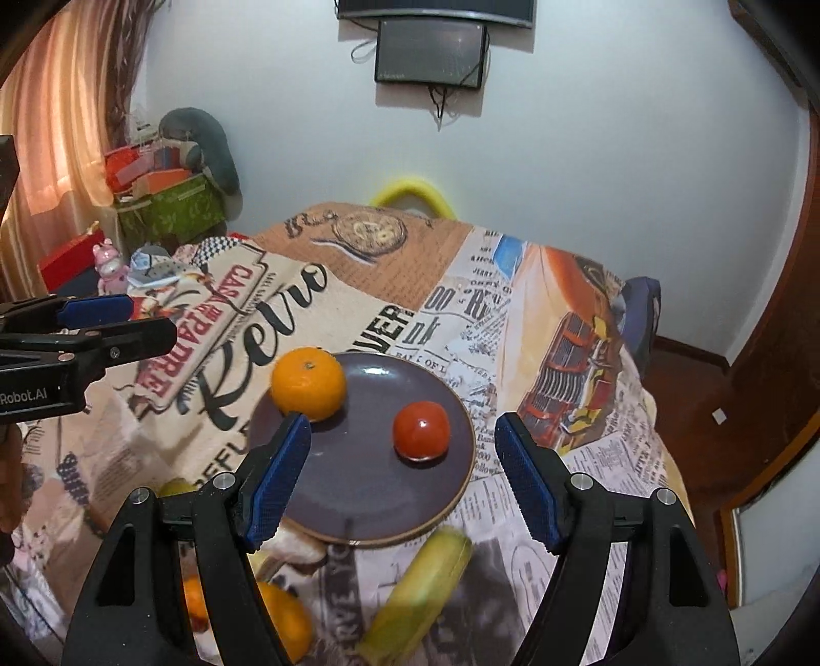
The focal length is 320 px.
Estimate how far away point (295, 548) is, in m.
0.16
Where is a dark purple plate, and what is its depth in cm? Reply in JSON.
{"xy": [359, 502], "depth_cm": 22.3}
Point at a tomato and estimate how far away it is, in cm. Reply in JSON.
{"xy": [422, 429], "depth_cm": 23.6}
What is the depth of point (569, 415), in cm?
29.5
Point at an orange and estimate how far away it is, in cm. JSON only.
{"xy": [309, 383], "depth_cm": 24.9}
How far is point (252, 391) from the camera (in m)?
0.30
